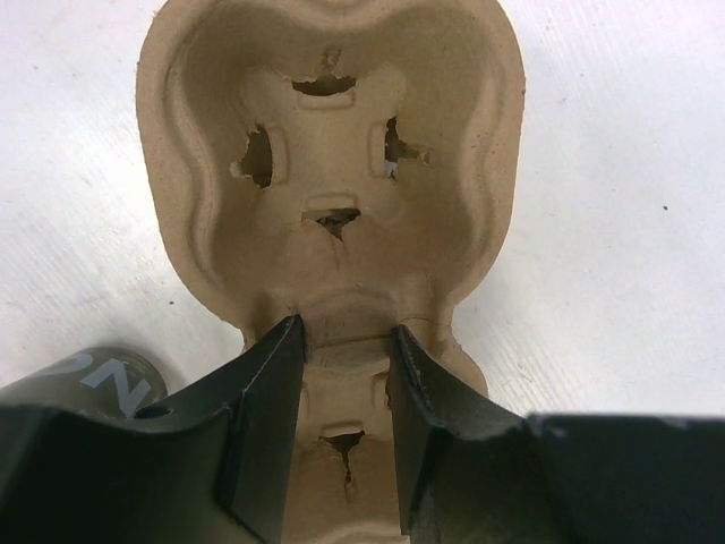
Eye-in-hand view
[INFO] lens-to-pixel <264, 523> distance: 97 millimetres
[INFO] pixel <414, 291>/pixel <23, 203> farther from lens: pixel <23, 203>
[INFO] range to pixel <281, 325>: 134 millimetres
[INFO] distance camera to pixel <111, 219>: 237 millimetres
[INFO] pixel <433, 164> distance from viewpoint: 143 millimetres
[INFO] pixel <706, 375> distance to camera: 259 millimetres
